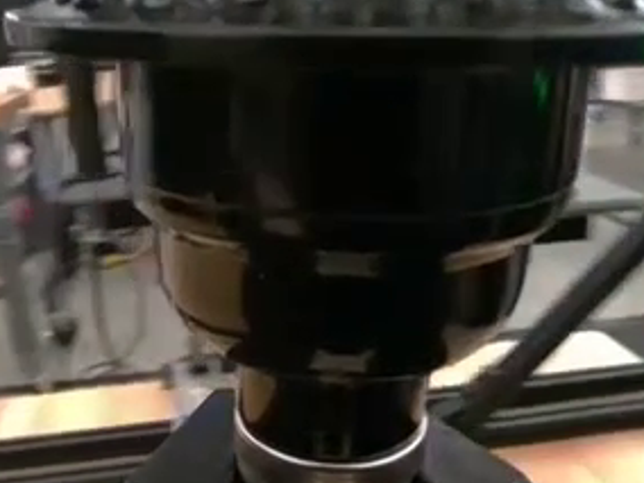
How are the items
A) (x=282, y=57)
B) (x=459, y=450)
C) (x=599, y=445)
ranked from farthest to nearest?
1. (x=599, y=445)
2. (x=459, y=450)
3. (x=282, y=57)

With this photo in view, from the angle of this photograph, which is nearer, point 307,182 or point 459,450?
point 307,182

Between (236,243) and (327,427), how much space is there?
0.021 m

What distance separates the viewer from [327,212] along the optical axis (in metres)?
0.061

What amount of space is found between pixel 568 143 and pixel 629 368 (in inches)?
20.38

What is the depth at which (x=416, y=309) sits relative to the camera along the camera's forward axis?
0.220ft

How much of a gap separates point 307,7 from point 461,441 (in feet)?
0.176

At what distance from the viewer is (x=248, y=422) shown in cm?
7.6

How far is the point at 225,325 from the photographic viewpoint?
0.228 ft

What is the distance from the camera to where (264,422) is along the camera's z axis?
0.074 m

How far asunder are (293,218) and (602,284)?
0.483m

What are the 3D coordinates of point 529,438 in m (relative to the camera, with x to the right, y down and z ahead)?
(0.135, 0.130, 0.489)

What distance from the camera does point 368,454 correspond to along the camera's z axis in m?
0.074

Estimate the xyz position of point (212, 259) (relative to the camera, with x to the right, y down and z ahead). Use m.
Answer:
(-0.010, 0.002, 0.068)

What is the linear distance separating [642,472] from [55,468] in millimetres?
363

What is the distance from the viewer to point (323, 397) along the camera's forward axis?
71 mm

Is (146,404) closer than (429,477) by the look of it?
No

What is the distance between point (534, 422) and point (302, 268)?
0.463 meters

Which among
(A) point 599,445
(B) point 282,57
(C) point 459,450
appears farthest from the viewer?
(A) point 599,445

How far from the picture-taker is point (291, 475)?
73 millimetres

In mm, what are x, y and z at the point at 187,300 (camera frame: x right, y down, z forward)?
(-13, 6, 71)

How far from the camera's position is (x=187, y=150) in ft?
0.207

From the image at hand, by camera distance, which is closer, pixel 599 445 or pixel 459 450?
pixel 459 450
